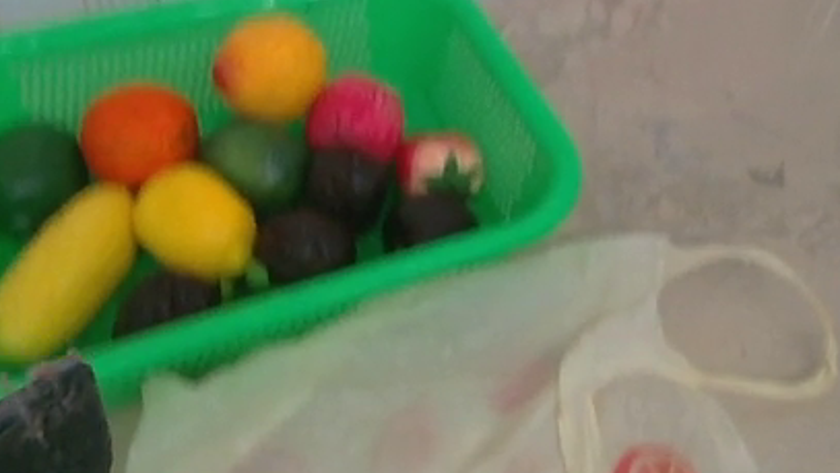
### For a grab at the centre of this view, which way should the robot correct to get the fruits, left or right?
left

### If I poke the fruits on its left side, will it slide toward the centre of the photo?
yes

